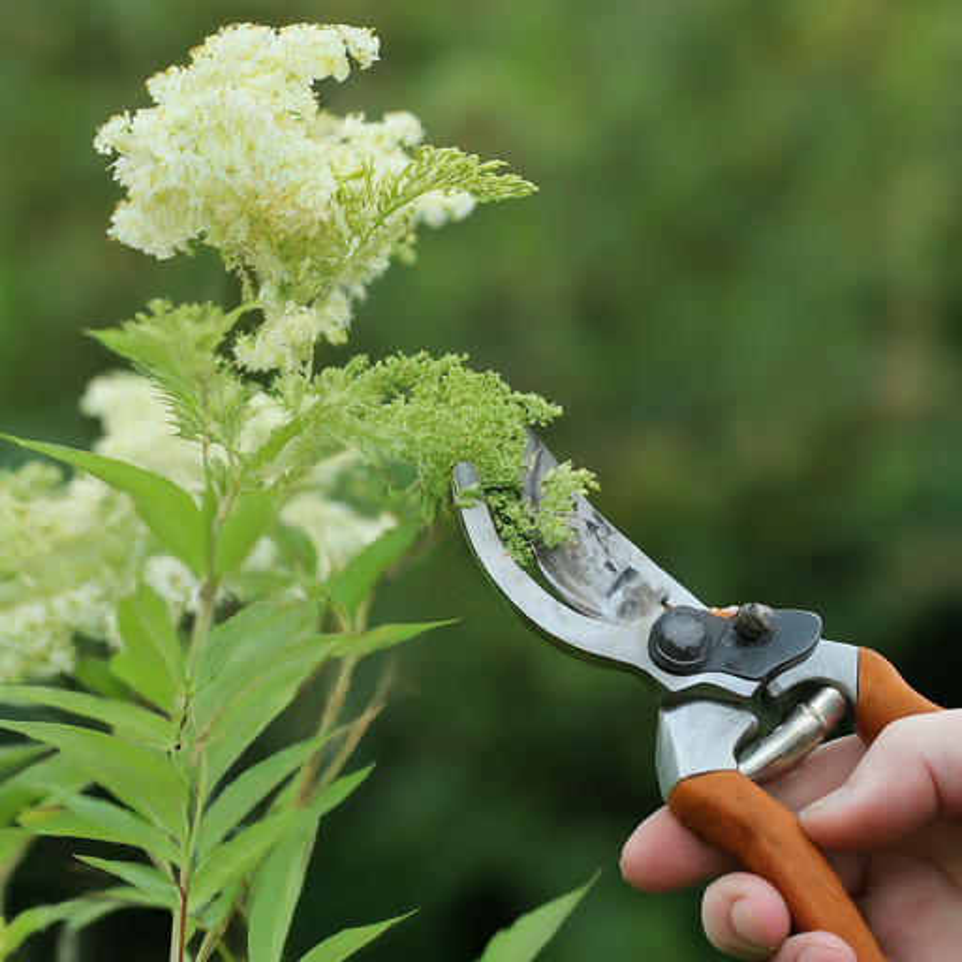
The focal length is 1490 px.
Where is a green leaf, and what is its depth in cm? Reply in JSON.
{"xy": [250, 679], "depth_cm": 29.7}
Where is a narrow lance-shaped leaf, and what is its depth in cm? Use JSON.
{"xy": [102, 825], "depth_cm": 29.2}
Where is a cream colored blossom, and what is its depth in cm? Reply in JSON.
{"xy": [282, 179], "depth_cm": 28.5}
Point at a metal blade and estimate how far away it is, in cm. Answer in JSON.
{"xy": [600, 560], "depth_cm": 36.0}
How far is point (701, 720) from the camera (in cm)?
34.0
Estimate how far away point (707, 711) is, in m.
0.342
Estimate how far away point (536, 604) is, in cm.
34.2
